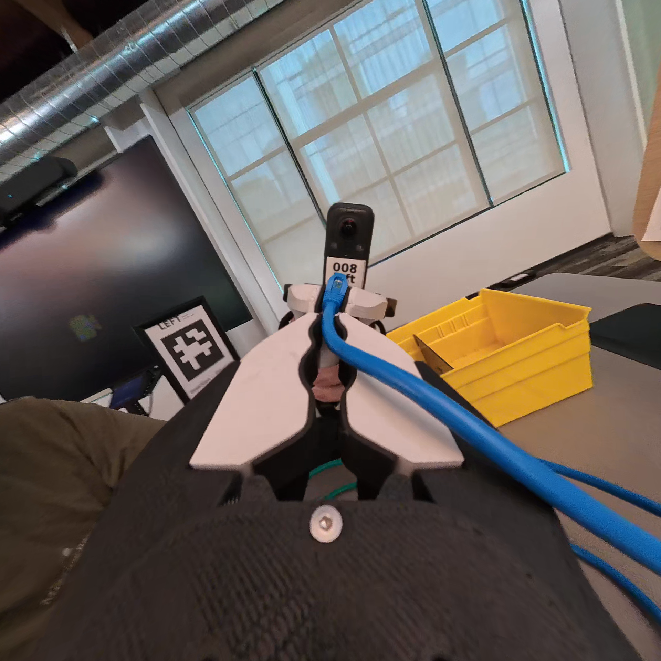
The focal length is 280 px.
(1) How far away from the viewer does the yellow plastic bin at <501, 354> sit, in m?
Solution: 0.301
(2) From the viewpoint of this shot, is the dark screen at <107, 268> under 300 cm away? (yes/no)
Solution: Yes
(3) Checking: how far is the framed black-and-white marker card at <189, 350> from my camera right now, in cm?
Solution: 86.6
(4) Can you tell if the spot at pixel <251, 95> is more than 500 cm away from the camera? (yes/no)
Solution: No
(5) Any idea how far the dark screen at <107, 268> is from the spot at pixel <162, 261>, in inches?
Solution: 11.9
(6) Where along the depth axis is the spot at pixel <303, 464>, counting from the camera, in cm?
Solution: 7.6
